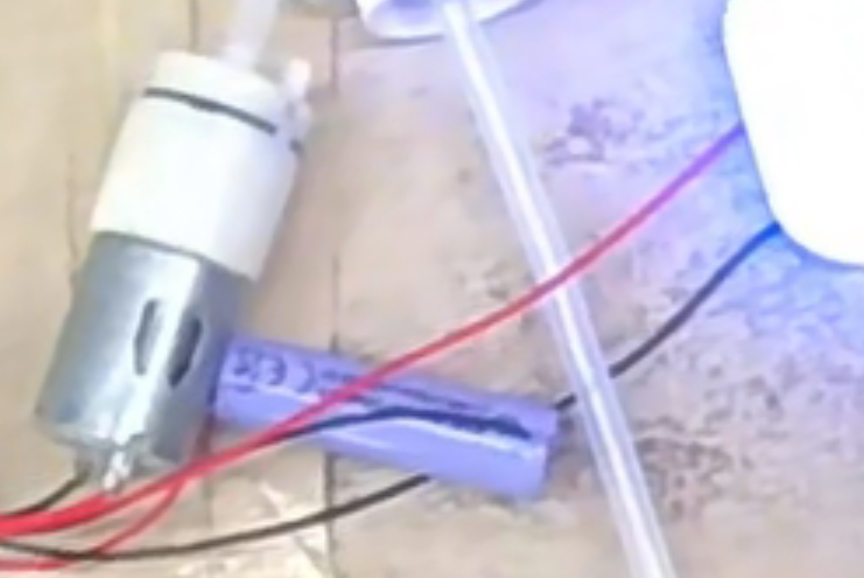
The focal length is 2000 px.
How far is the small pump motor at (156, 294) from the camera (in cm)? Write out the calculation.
Endpoints: (236, 64), (98, 481)
Real size ≈ 6.5 cm
Size in the image = √((236 − 98)² + (481 − 64)²) = 439 px
Depth = focal length × real size / size in the image = 2000 × 6.5 / 439 = 29.6 cm
